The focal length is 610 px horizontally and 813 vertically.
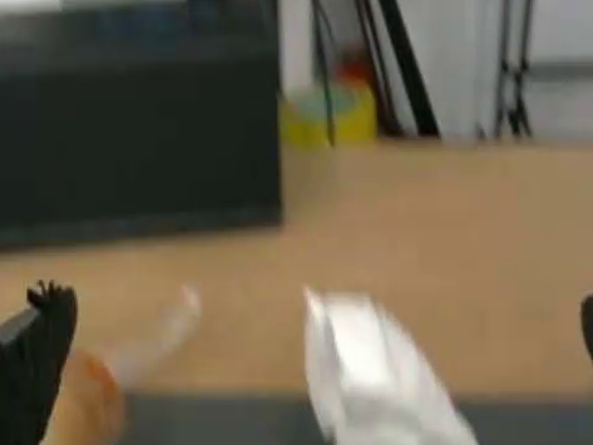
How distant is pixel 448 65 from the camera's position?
2623mm

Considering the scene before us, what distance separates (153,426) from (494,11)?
8.308ft

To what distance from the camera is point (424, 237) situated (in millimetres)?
361

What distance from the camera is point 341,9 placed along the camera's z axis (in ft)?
8.108

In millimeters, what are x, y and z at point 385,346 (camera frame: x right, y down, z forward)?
(24, 25, 161)

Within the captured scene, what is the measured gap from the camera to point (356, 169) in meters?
0.435

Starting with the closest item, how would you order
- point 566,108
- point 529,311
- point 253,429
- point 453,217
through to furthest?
1. point 253,429
2. point 529,311
3. point 453,217
4. point 566,108

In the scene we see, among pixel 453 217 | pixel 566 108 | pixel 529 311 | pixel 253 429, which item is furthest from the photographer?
pixel 566 108

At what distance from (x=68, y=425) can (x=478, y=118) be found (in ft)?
8.731

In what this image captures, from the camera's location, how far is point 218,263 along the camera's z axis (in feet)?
1.106

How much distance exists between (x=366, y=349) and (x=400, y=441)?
0.020m

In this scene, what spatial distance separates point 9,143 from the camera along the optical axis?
34.0 cm

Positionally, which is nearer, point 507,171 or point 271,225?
point 271,225

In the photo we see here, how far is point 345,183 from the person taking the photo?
0.417 metres

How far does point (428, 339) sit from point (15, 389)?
0.730 ft

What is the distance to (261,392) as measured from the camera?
0.256 meters

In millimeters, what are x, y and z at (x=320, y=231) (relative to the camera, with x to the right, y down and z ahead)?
(14, 5, 367)

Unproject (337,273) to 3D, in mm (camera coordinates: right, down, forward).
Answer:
(22, 22, 330)

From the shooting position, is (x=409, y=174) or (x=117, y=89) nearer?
(x=117, y=89)

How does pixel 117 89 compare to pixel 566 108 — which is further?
pixel 566 108

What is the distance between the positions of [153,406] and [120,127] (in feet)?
0.441

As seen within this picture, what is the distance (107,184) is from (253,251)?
0.289 feet

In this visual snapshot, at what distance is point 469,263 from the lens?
33.9 cm
